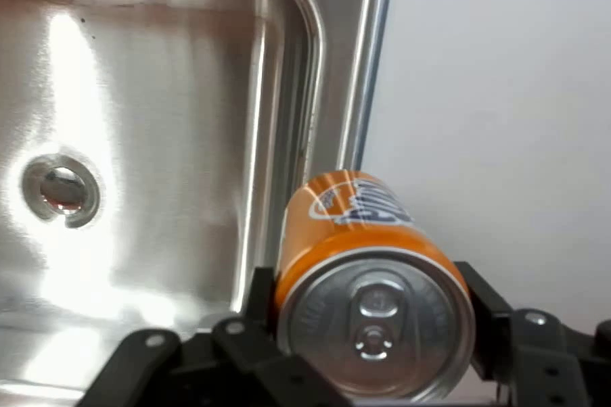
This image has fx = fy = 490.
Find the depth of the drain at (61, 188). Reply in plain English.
I'd estimate 43.9 cm.
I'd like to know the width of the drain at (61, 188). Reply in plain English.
Maybe 6.9 cm.
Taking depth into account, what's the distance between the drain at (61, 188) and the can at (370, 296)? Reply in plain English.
About 37.4 cm, straight-line.
